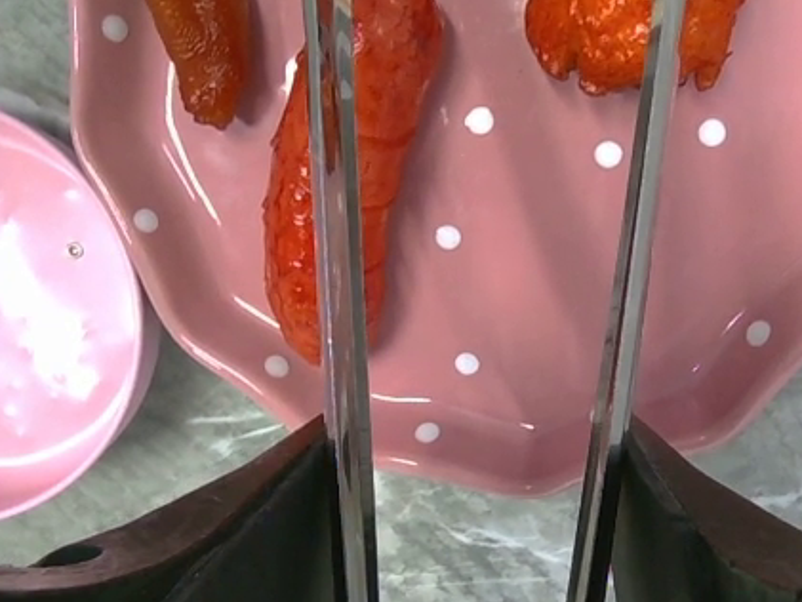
How deep is the shallow round pink lid seen at <20, 355> relative to the fingertips, in the gripper's pointing direction, in cm? Roughly is fine. Answer: The shallow round pink lid seen at <20, 355> is 5 centimetres ahead.
Fingertips to the plate seen at <793, 164>, what's the distance, in cm? Roughly is fine. Answer: It measures 10 centimetres.
How much lateral travel brings the tool tip in line with the shallow round pink lid seen at <20, 355>, in cm? Roughly is fine. Answer: Best guess: 13 centimetres left.
